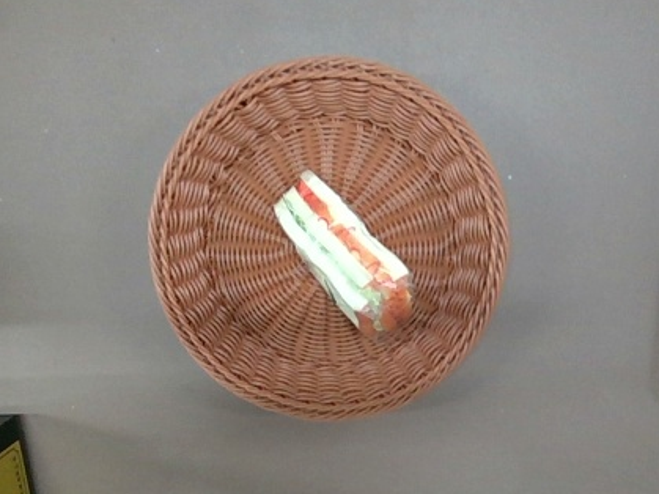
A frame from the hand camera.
Prompt: Let's figure out how wide the round reddish-brown basket is.
1) 29 cm 2) 19 cm
Response: 1

